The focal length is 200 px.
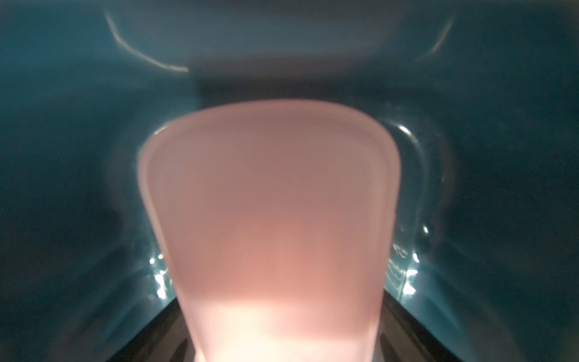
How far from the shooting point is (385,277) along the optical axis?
0.106 m

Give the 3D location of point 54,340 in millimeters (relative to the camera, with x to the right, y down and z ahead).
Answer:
(-73, 47, 64)

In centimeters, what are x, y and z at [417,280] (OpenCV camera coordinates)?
(6.7, 4.7, 10.2)

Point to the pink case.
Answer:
[266, 219]

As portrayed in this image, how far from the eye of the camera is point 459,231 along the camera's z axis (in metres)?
0.082

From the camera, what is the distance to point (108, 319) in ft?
0.274

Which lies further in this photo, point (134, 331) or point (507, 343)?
point (134, 331)

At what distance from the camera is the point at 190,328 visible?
0.085 meters

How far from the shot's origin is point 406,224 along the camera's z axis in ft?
0.313

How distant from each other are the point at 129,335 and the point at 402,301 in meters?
0.137

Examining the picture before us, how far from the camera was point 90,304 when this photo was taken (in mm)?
76

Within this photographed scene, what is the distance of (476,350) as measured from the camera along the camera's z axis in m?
0.079

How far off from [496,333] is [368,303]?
0.042 m

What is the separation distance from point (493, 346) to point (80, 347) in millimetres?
148

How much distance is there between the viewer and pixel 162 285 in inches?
4.10

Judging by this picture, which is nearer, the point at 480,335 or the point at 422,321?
the point at 480,335

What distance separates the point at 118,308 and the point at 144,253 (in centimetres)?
2.2
